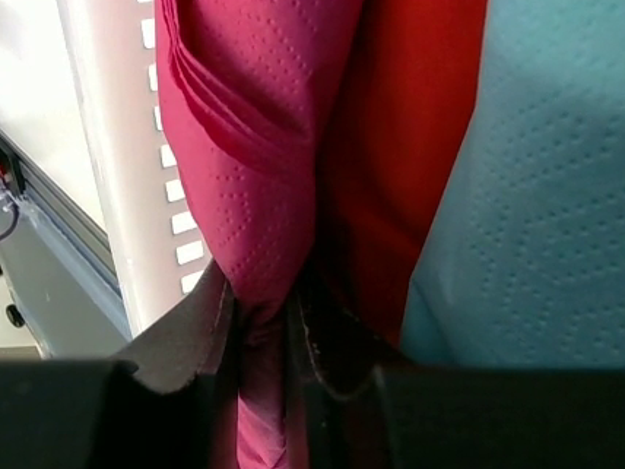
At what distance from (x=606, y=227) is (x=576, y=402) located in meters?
0.04

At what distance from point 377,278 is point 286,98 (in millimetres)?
44

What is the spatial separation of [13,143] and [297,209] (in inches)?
26.97

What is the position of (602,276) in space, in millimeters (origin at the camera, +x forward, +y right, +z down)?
(71, 34, 5)

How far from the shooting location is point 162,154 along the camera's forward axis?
0.14 m

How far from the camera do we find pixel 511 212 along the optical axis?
0.07 m

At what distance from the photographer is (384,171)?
11.3cm

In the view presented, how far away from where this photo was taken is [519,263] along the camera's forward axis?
7.7 centimetres

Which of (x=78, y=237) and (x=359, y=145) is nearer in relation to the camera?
(x=359, y=145)

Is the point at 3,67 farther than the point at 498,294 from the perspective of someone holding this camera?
Yes

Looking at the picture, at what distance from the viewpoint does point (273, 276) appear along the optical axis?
0.11 metres

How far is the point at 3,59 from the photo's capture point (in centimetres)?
56.5

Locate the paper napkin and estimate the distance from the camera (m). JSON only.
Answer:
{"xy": [241, 130], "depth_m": 0.093}

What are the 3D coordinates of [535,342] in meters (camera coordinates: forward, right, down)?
(0.080, 0.030, 0.014)

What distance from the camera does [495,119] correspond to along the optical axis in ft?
0.24

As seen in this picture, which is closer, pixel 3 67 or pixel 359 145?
pixel 359 145

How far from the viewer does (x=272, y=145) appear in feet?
0.31

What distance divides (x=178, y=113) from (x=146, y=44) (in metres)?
0.04
